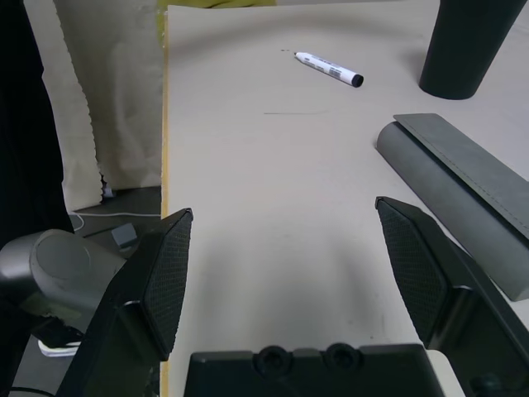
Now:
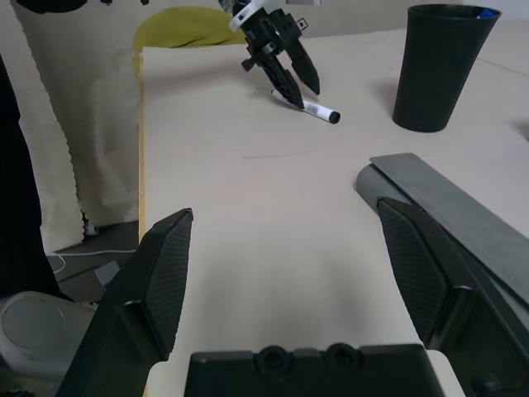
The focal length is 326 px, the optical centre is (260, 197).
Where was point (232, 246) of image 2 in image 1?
[255, 191]
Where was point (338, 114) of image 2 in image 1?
[361, 77]
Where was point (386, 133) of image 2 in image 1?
[411, 98]
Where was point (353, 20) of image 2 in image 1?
out of view
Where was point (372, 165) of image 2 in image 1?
[395, 123]
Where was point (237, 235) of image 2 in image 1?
[260, 181]
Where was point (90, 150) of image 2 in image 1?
[110, 113]
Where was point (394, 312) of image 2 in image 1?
hidden
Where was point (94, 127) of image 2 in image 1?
[115, 90]
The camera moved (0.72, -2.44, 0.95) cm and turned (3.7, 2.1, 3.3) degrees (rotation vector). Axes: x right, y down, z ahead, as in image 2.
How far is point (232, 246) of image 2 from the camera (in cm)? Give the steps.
In image 1: (255, 191)
Lens distortion: small
With the camera's turn undone = (255, 191) rotated by (-3.7, -2.1, -3.3) degrees = (243, 213)
Disparity in y = 213 - 246 = -33 px
Pixels from centre = 213 - 197 = 16 px
Depth = (focal length · move down - pixels from centre · move ahead) / disparity = (326 · (-2.44) - 16 · 0.95) / (-33) = (-795.44 - 15.2) / (-33) = -810.64 / (-33) = 24.6 cm
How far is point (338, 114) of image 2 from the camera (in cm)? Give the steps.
In image 1: (361, 77)
Lens distortion: small
With the camera's turn undone = (361, 77) rotated by (-3.7, -2.1, -3.3) degrees = (340, 96)
Disparity in y = 96 - 114 = -18 px
Pixels from centre = 96 - 197 = -101 px
Depth = (focal length · move down - pixels from centre · move ahead) / disparity = (326 · (-2.44) - (-101) · 0.95) / (-18) = (-795.44 - (-95.95)) / (-18) = -699.49 / (-18) = 38.9 cm
